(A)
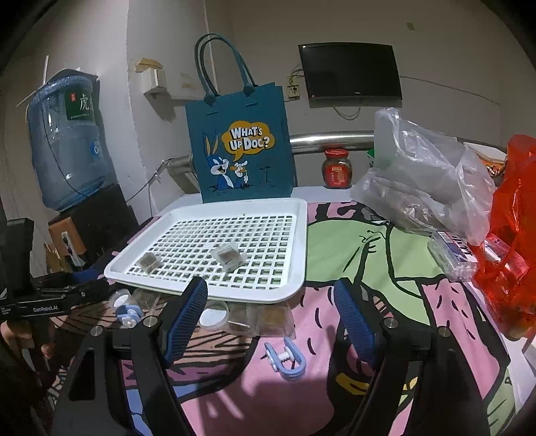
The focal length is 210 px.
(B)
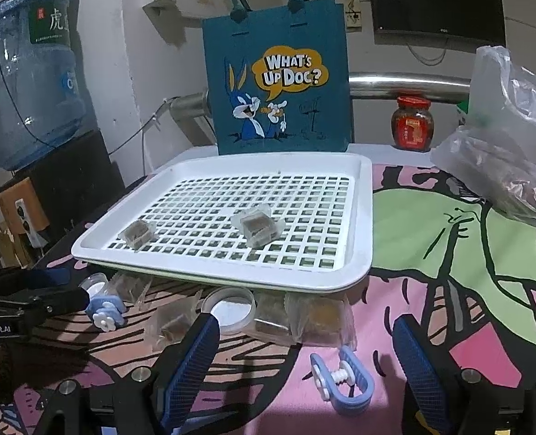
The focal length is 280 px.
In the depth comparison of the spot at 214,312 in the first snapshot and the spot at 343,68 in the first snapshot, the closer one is the spot at 214,312 in the first snapshot.
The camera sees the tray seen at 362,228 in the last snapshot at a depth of 21.5 cm.
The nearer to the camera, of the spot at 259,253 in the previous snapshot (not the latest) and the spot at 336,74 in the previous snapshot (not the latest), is the spot at 259,253 in the previous snapshot (not the latest).
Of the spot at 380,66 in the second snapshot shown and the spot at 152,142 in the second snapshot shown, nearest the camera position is the spot at 152,142 in the second snapshot shown.
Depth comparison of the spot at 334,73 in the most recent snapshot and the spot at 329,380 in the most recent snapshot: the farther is the spot at 334,73 in the most recent snapshot.
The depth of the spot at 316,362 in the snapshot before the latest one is 15.0 cm.
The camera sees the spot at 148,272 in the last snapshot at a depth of 21.7 cm.
